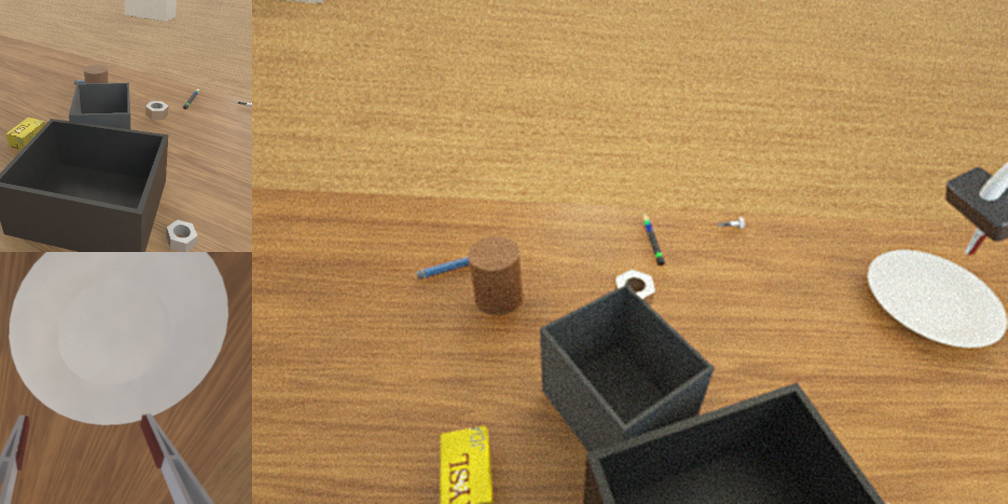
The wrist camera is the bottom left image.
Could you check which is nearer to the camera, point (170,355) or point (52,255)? Point (52,255) is nearer the lens.
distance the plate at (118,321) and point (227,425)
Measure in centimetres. Somewhere around 15.6 cm.
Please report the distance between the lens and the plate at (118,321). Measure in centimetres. Roughly 17.2 cm from the viewpoint.
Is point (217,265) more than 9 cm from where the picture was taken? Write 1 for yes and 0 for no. 1
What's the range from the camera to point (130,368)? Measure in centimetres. Estimated at 19.5 cm.
